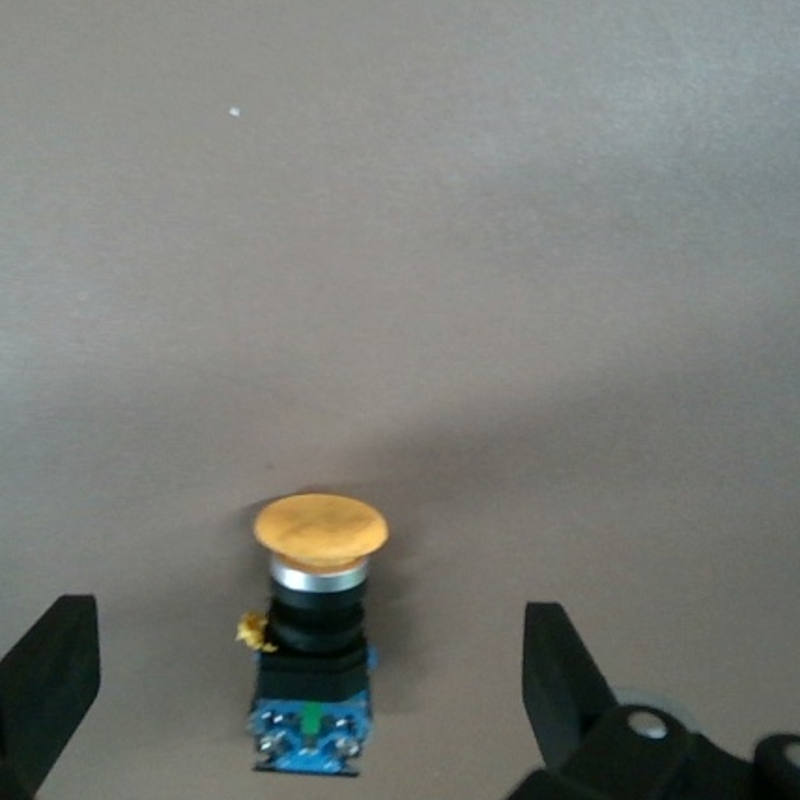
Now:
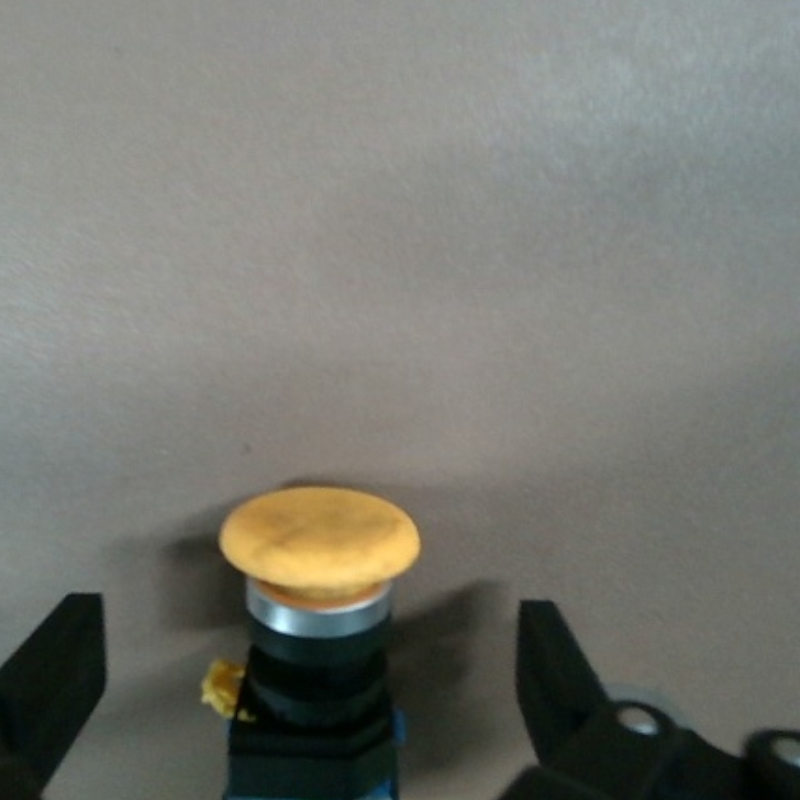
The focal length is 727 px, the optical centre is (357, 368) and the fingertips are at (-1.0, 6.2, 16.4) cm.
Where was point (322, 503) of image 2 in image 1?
[322, 505]
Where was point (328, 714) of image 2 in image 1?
[324, 644]
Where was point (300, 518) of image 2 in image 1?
[307, 515]
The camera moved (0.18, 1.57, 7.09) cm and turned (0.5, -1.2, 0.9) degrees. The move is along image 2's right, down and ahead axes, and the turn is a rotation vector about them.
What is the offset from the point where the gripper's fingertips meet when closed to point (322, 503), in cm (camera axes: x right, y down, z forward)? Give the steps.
Match in image 1: (322, 505)
Lens distortion: small
With the camera's turn undone = (322, 505) rotated by (-0.5, 1.2, -0.9) degrees = (339, 512)
Disparity in x = 339 - 322 = 17 px
Pixels from centre = 339 - 357 = -18 px
Depth = (focal length * move right - pixels from centre * move ahead) / disparity = (727 * 0.18 - (-18) * 7.09) / 17 = (130.86 - (-127.62)) / 17 = 258.48 / 17 = 15.2 cm
Right of the camera = (x - centre x) * depth / focal length = (322 - 357) * 15.2 / 727 = -0.7 cm
Down from the camera = (y - centre y) * depth / focal length = (503 - 368) * 15.2 / 727 = 2.8 cm
From the fingertips = (right, down, depth) - fingertips = (-0.7, 2.8, 15.2) - (-1.0, 6.2, 16.4) = (0.3, -3.4, -1.2) cm
Would the fingertips close on that exact spot? no
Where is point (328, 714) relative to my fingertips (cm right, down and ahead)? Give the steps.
Match in image 1: (324, 644)
Lens distortion: small
With the camera's turn undone = (324, 644) rotated by (-0.5, 1.2, -0.9) degrees = (344, 651)
Disparity in y = 651 - 714 = -63 px
Pixels from centre = 651 - 368 = 283 px
Depth = (focal length * move down - pixels from centre * move ahead) / disparity = (727 * 1.57 - 283 * 7.09) / (-63) = (1141.39 - 2006.47) / (-63) = -865.08 / (-63) = 13.7 cm
Right of the camera = (x - centre x) * depth / focal length = (328 - 357) * 13.7 / 727 = -0.5 cm
Down from the camera = (y - centre y) * depth / focal length = (714 - 368) * 13.7 / 727 = 6.5 cm
From the fingertips = (right, down, depth) - fingertips = (-0.5, 6.5, 13.7) - (-1.0, 6.2, 16.4) = (0.5, 0.3, -2.7) cm
Would the fingertips close on that exact spot? maybe
